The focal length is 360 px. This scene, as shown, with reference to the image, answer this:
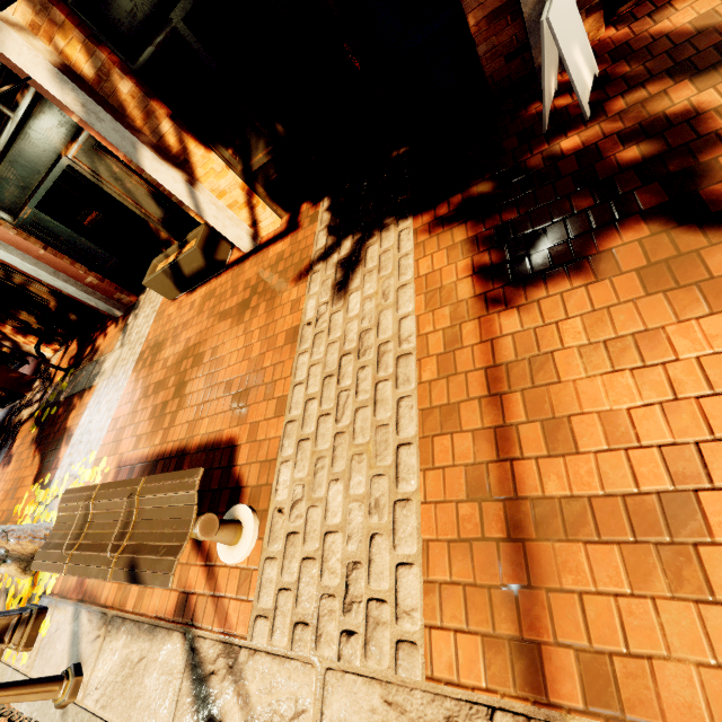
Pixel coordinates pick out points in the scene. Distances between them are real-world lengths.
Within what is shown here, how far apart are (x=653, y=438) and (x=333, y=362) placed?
2.17m

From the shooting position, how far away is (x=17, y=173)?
529 centimetres

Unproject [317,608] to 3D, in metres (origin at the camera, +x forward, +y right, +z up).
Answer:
(2.19, -0.26, -1.50)

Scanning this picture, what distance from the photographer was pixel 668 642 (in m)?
1.36

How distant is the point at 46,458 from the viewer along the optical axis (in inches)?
248

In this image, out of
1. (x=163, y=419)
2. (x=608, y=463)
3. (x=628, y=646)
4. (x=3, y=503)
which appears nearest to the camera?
(x=628, y=646)

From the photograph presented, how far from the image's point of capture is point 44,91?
13.6 feet

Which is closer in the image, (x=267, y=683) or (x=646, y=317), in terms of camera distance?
(x=646, y=317)

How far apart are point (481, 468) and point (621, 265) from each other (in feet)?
4.67

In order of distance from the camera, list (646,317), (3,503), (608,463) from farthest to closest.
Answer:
1. (3,503)
2. (646,317)
3. (608,463)

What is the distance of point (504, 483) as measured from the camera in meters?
1.92

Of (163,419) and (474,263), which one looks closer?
(474,263)

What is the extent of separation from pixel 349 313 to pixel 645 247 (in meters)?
2.13

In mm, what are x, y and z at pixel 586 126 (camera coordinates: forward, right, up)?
(2713, 1691, 1759)

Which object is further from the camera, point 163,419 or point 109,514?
point 163,419

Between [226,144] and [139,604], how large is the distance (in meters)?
4.90

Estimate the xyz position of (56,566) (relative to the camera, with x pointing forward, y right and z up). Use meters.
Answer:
(3.10, -2.61, -1.77)

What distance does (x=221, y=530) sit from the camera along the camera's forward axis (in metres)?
2.66

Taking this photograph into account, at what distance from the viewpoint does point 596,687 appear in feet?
4.66

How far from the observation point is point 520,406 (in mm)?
2051

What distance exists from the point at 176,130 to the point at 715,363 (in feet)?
16.6

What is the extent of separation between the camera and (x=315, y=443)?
2.80 m

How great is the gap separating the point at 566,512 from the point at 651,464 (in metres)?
0.42
